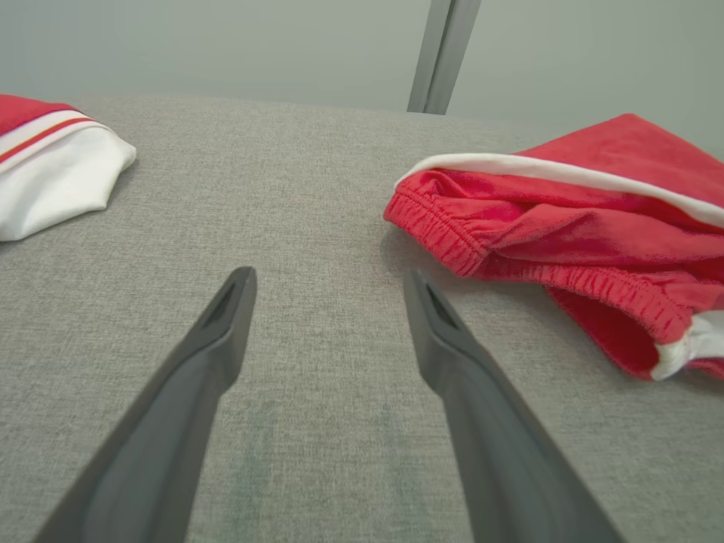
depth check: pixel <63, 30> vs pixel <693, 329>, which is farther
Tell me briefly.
As for pixel <63, 30> and pixel <693, 329>, the farther away is pixel <63, 30>.

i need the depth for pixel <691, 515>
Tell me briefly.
The depth of pixel <691, 515> is 14.7 cm.

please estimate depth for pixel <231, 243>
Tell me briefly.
From the viewpoint of this photo, pixel <231, 243> is 19.5 cm away.

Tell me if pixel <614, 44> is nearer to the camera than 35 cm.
No.

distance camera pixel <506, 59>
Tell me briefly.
The distance between the lens and pixel <506, 59> is 63.5 cm.

